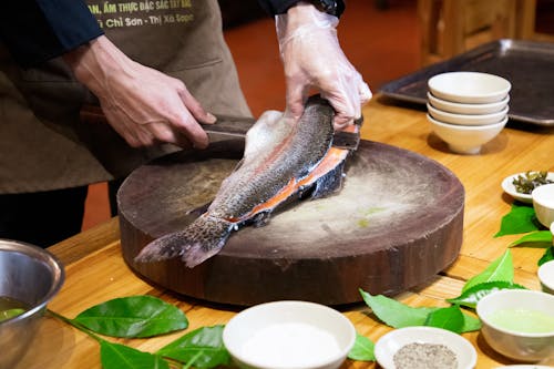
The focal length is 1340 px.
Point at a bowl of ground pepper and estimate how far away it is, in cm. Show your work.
Location: (424, 349)
Opposite edges: (375, 347), (475, 351)
Size in pixels = sqrt((475 - 375)^2 + (351 - 347)^2) = 100 px
Actual size: about 9.2 cm
Distance = focal length * actual size / size in pixels = 1340 * 9.2 / 100 = 123.3 cm
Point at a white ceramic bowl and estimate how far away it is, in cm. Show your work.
Location: (469, 86)
Opposite edges: (428, 85), (509, 89)
Size in pixels = sqrt((509 - 428)^2 + (89 - 85)^2) = 81 px
Actual size: about 10.6 cm
Distance = focal length * actual size / size in pixels = 1340 * 10.6 / 81 = 175.4 cm
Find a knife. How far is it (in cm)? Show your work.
Location: (231, 126)
Opposite edges: (80, 113), (359, 137)
Size in pixels = sqrt((359 - 80)^2 + (137 - 113)^2) = 280 px
Actual size: about 32.7 cm
Distance = focal length * actual size / size in pixels = 1340 * 32.7 / 280 = 156.5 cm
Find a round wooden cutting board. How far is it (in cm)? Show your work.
Location: (304, 234)
Opposite edges: (121, 231), (460, 227)
Size in pixels = sqrt((460 - 121)^2 + (231 - 227)^2) = 339 px
Actual size: about 34.5 cm
Distance = focal length * actual size / size in pixels = 1340 * 34.5 / 339 = 136.4 cm
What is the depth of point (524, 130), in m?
1.81
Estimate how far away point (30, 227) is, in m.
1.78
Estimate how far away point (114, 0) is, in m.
1.69
